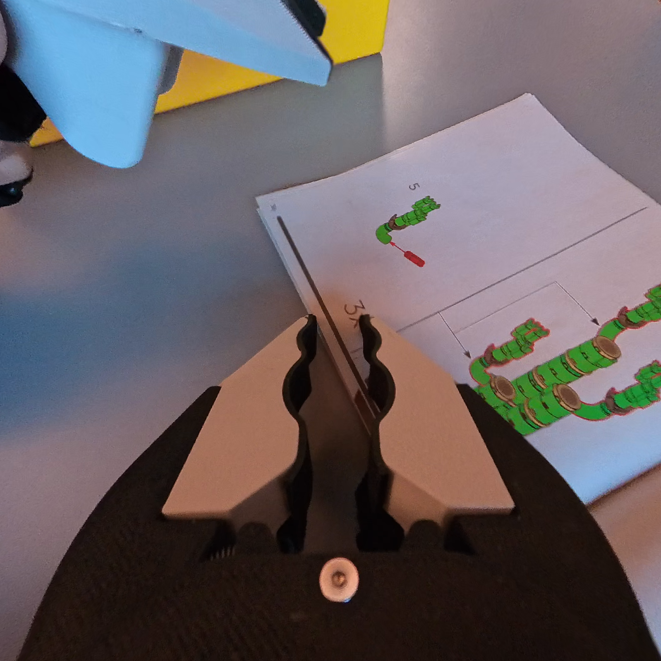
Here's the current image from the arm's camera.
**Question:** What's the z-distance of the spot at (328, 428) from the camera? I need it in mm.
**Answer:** approx. 143 mm

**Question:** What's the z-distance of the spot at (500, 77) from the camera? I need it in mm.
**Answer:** approx. 211 mm

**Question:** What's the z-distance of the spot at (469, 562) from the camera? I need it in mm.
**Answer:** approx. 49 mm

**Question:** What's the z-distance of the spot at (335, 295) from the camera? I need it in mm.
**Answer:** approx. 166 mm

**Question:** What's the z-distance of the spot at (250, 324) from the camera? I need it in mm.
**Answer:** approx. 165 mm

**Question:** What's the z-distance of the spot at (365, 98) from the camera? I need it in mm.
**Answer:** approx. 214 mm

